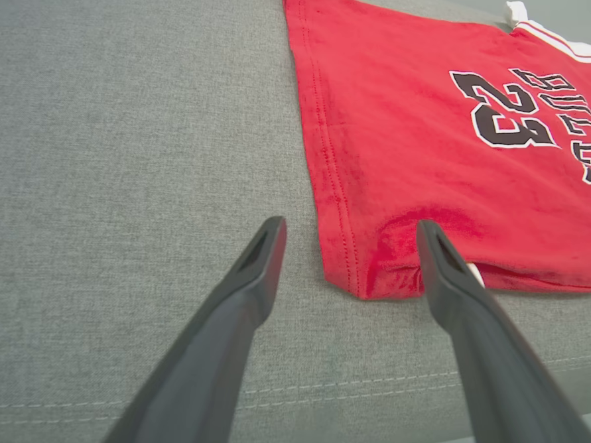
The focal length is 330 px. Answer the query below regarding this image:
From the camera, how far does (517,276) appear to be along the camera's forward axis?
175 mm

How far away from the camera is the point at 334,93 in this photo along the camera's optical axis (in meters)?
0.22

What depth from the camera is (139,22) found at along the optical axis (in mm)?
247

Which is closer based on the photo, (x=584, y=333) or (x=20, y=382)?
(x=20, y=382)

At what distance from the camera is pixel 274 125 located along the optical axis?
8.34 inches

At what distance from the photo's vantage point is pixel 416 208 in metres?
0.18

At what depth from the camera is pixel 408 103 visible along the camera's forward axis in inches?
9.20

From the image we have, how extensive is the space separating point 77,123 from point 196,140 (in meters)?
0.07

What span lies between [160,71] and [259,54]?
0.07 metres

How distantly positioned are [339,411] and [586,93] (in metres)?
0.37

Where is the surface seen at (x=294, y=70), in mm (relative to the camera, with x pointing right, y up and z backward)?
(0, 114, -242)

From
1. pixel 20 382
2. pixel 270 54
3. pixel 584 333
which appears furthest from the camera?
pixel 270 54

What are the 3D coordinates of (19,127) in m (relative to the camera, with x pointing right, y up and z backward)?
(-0.151, 0.052, -0.189)

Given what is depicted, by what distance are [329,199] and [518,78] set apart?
0.25m

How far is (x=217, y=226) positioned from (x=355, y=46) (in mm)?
196

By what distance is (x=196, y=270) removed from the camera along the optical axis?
0.17 meters

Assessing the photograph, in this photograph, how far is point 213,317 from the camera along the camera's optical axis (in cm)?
7.3

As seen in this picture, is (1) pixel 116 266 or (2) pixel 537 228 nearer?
(1) pixel 116 266

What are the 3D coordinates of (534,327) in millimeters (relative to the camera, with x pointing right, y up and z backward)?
(148, -67, -183)

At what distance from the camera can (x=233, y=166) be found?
0.635 feet

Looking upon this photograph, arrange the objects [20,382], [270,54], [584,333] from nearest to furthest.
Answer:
1. [20,382]
2. [584,333]
3. [270,54]

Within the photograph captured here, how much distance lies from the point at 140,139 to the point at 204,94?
0.05 meters

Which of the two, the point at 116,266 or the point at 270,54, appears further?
the point at 270,54
